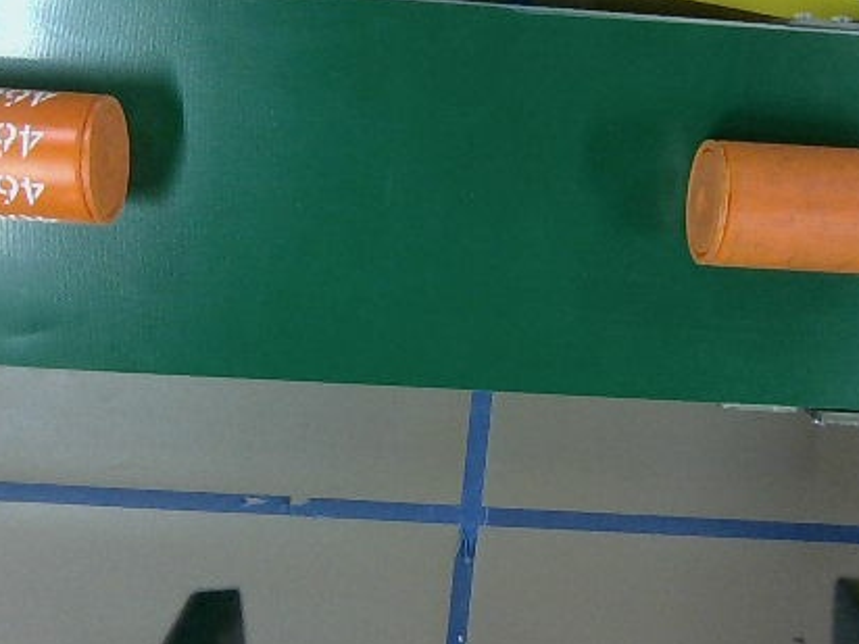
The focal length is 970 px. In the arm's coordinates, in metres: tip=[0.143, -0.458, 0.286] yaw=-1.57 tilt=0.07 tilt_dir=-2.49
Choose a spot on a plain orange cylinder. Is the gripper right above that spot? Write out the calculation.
Plain orange cylinder: pixel (824, 209)
Going straight down, the gripper lands at: (469, 313)
Error right in the picture ≈ 0.124 m
Error up in the picture ≈ 0.041 m
Picture right, in the arm's axes = (cos(yaw), sin(yaw)) = (cos(-1.57), sin(-1.57)) = (0.001, -1.000)
Picture up, in the arm's axes = (-sin(yaw), cos(yaw)) = (1.000, 0.001)
Move = error right × picture right + error up × picture up = 0.124 × (0.001, -1.000) + 0.041 × (1.000, 0.001) = (0.041, -0.124) m
New position = tip + move = (0.143, -0.458) + (0.041, -0.124) = (0.184, -0.582) m
Length of the move = √(0.041² + (-0.124)²) = 0.131 m
Lined up (within 0.02 m)? 0.131 ≥ 0.02, so no
